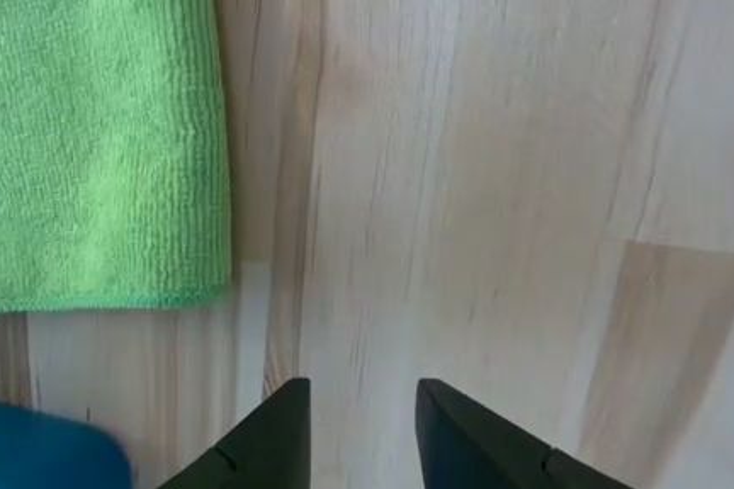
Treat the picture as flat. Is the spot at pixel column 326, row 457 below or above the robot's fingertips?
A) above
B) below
B
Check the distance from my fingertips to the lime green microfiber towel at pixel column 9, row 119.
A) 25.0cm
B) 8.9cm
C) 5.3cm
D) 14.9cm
D
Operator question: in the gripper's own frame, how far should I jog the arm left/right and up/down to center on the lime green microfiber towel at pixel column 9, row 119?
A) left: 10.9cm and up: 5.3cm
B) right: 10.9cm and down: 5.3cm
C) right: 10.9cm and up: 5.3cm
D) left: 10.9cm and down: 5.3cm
A
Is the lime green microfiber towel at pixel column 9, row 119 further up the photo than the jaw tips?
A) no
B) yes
B
